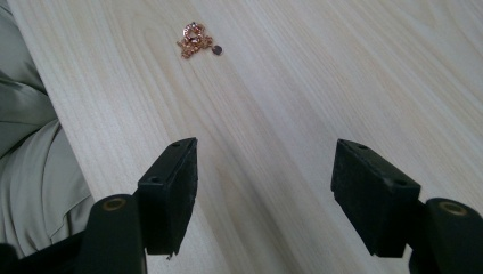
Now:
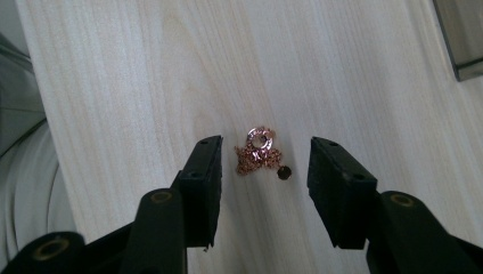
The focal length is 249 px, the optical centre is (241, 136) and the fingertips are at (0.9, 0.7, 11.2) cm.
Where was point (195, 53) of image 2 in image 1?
out of view
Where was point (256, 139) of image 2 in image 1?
[190, 32]
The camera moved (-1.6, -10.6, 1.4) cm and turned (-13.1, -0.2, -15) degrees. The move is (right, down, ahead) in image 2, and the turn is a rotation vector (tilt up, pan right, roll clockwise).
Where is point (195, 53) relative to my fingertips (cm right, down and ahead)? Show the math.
Match in image 1: out of view, so can't triangulate
Depth ~ 12.1 cm
Right of the camera = (x - centre x) * depth / focal length = (195 - 241) * 12.1 / 249 = -2.2 cm
Down from the camera = (y - centre y) * depth / focal length = (53 - 136) * 12.1 / 249 = -4.0 cm
Offset = (right, down, depth) - fingertips = (-2.2, -4.0, 12.1) - (0.9, 0.7, 11.2) = (-3.1, -4.7, 0.9) cm
Would closing now pinch that exact spot? no
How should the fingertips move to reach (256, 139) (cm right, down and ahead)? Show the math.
Match in image 1: (190, 32)
Lens distortion: small
With the camera's turn undone = (190, 32) rotated by (13.1, 0.2, 15) degrees = (225, -54)
Shift in y = -54 - 139 = -193 px
Pixels from centre = -54 - 136 = -190 px
Depth = (focal length * move down - pixels from centre * move ahead) / shift = (249 * (-10.6) - (-190) * 1.4) / (-193) = (-2639.4 - (-266)) / (-193) = -2373.4 / (-193) = 12.3 cm
Right of the camera = (x - centre x) * depth / focal length = (256 - 241) * 12.3 / 249 = 0.7 cm
Down from the camera = (y - centre y) * depth / focal length = (139 - 136) * 12.3 / 249 = 0.1 cm
Offset = (right, down, depth) - fingertips = (0.7, 0.1, 12.3) - (0.9, 0.7, 11.2) = (-0.2, -0.6, 1.1) cm
Would closing now pinch that exact spot? maybe
